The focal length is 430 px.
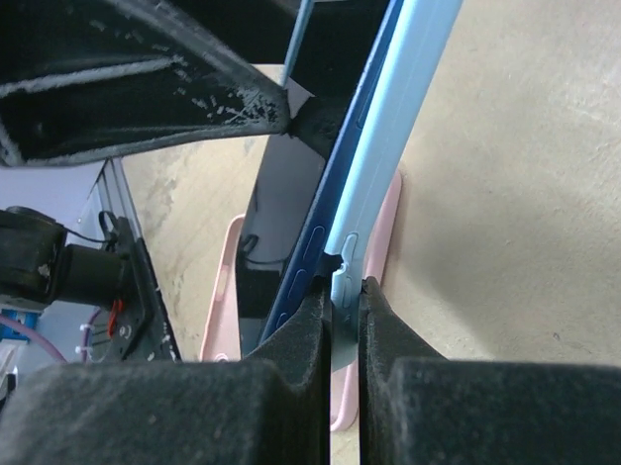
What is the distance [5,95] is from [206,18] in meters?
0.082

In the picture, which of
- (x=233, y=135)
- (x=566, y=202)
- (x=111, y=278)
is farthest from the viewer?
(x=111, y=278)

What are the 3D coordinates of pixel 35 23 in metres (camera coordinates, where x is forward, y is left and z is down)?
(0.118, 0.071, -0.054)

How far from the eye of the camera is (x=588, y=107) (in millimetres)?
170

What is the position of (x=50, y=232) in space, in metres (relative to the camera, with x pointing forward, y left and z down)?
(0.443, 0.253, 0.000)

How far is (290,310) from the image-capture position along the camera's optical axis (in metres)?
0.120

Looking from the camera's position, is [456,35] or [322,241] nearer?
[322,241]

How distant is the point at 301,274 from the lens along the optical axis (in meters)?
0.114

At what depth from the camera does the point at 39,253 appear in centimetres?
42.6

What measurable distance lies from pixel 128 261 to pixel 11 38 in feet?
1.350

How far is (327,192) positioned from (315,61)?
0.136ft

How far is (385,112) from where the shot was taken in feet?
0.290

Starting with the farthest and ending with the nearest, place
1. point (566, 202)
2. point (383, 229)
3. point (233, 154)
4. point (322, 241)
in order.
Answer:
point (233, 154) > point (383, 229) > point (566, 202) > point (322, 241)

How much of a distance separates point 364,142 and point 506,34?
169mm

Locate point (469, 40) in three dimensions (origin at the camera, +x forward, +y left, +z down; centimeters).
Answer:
(22.8, -8.7, -10.5)

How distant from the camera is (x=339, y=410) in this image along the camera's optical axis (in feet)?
0.300

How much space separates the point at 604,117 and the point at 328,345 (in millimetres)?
157

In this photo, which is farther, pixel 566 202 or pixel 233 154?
pixel 233 154

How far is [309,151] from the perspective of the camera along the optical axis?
11.5 cm

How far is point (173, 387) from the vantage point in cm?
3.4

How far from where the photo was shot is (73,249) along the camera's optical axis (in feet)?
1.539

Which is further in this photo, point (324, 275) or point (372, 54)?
point (324, 275)
